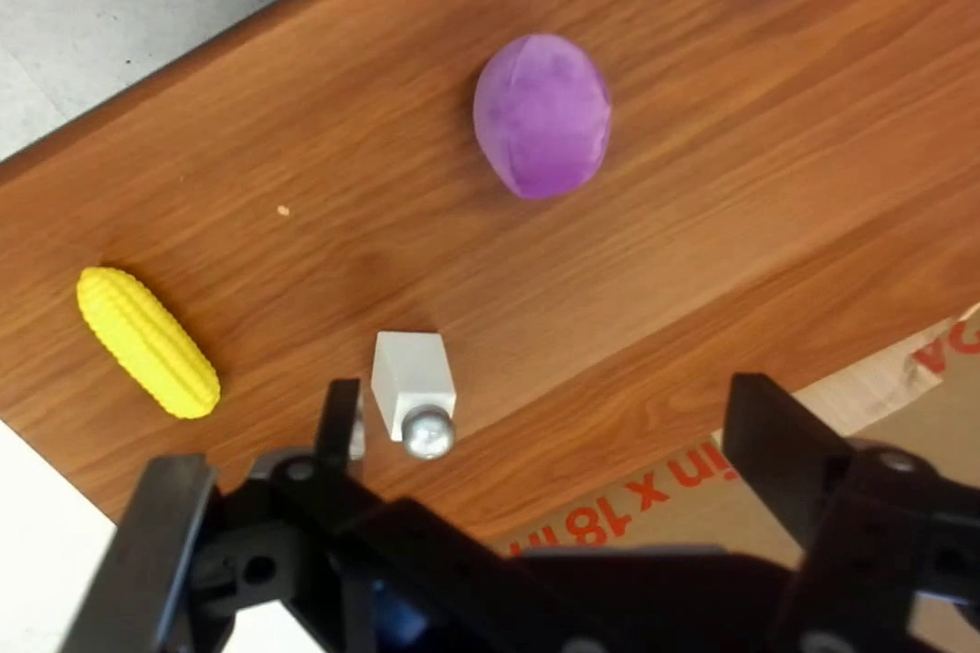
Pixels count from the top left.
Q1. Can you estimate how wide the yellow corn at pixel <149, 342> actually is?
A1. ~3.2 cm.

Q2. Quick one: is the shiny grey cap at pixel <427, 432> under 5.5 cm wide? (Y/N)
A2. Y.

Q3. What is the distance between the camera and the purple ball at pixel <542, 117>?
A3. ~26.7 cm.

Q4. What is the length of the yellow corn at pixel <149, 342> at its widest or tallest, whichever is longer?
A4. ~8.9 cm.

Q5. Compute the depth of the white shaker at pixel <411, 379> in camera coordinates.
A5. ~32.6 cm.

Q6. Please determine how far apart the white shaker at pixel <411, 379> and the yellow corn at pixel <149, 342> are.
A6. ~12.4 cm.

